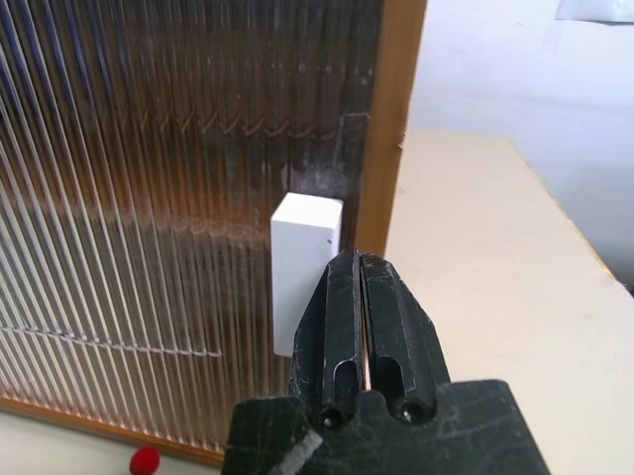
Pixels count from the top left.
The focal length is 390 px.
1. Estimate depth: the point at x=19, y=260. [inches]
6.5 in.
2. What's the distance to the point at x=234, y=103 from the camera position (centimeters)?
10.7 cm.
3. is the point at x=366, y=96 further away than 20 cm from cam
No.
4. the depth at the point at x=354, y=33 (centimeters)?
9.8 cm.
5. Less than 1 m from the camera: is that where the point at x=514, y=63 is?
Yes.
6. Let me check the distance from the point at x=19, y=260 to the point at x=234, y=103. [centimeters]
12.9 cm.
